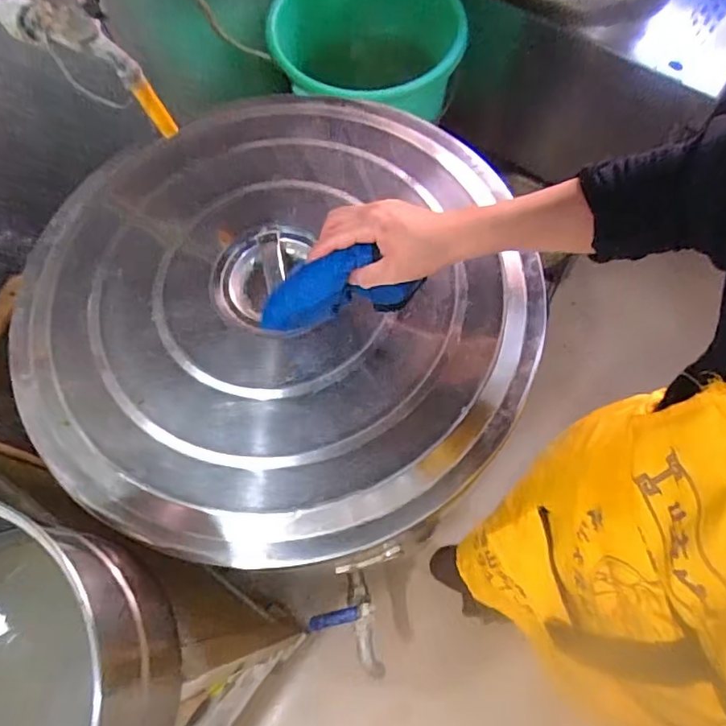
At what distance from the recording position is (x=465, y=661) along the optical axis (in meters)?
1.31

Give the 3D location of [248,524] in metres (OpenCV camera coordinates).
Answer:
(-0.115, 0.163, 0.562)

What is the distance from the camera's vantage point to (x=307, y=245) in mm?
678

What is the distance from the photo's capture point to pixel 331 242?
1.614 feet

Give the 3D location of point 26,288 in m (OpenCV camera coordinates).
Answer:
(-0.417, -0.093, 0.710)

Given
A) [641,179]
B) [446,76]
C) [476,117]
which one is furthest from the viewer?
[476,117]

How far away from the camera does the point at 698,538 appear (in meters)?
0.32

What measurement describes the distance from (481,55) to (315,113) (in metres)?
0.53

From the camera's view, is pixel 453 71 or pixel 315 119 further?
pixel 453 71

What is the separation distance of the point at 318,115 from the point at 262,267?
0.801 ft

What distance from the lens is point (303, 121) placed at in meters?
0.74

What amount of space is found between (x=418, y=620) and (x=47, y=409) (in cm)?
104.5

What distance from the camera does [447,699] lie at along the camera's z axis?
4.171 feet

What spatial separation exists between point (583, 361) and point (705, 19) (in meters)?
0.89

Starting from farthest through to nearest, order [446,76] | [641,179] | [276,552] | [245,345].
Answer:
[446,76], [245,345], [276,552], [641,179]

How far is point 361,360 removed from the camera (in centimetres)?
61.7

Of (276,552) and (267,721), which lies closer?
(276,552)

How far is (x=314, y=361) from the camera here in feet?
2.00

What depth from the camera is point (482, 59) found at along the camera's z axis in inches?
43.38

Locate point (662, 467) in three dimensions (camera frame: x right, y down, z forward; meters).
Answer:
(0.198, 0.069, 0.354)

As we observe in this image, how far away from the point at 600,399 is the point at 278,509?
4.304ft

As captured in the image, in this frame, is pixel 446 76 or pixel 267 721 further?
pixel 267 721

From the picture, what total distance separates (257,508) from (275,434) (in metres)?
0.08
